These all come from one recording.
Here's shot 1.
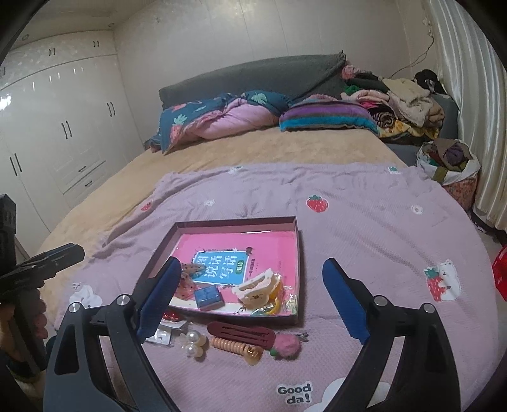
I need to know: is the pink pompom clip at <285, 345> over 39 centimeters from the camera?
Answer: No
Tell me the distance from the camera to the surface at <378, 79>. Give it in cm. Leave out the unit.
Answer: 127
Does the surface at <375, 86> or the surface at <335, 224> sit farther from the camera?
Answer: surface at <375, 86>
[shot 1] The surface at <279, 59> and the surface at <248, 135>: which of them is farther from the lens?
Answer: surface at <279, 59>
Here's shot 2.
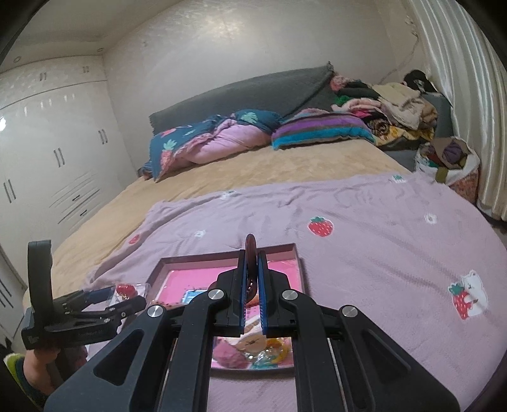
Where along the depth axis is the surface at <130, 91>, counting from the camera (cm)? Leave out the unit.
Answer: 197
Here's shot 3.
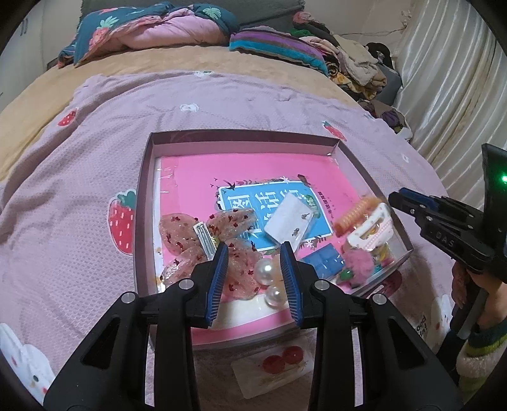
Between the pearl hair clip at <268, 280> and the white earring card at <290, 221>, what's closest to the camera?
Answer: pearl hair clip
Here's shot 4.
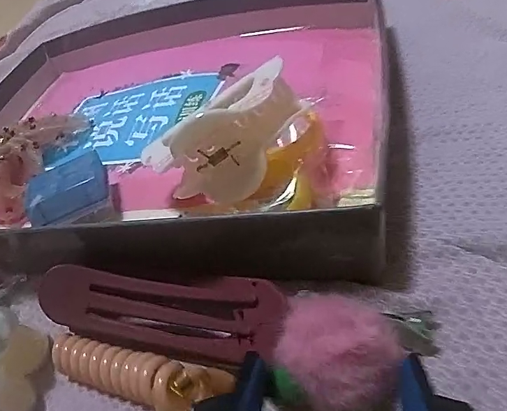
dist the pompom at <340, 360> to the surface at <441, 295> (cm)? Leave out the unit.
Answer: 5
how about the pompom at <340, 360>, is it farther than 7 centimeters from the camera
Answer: Yes
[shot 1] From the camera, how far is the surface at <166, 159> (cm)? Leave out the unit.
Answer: 121
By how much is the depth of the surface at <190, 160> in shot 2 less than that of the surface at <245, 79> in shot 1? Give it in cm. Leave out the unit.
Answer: 44
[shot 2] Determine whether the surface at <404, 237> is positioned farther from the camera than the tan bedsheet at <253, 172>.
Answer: No
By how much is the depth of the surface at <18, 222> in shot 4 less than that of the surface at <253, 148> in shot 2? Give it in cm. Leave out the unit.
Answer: 111
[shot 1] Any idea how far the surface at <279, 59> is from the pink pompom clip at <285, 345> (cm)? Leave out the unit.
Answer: 228
